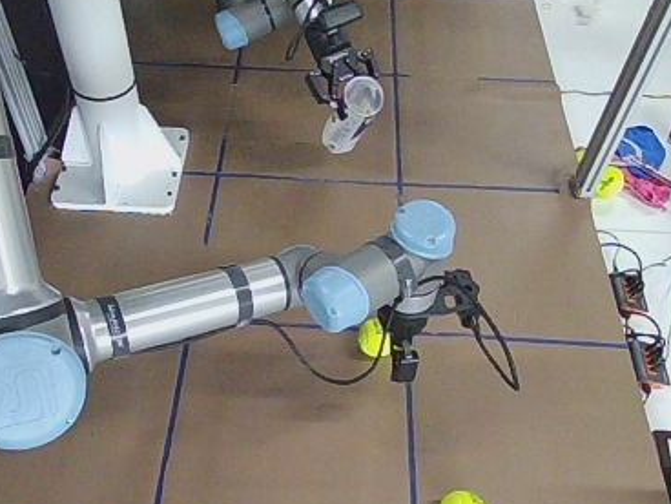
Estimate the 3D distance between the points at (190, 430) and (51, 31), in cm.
74.2
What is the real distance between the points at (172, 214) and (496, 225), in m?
0.675
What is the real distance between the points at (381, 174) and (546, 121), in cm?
44.3
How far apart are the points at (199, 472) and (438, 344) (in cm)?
48.7
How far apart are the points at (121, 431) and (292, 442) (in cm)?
28.5
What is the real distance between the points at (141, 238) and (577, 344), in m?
0.859
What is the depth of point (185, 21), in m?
1.829
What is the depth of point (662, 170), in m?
1.611
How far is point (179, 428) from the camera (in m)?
1.122
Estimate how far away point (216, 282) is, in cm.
84.5
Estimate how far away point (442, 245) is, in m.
0.784
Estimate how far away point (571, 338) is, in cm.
122.7
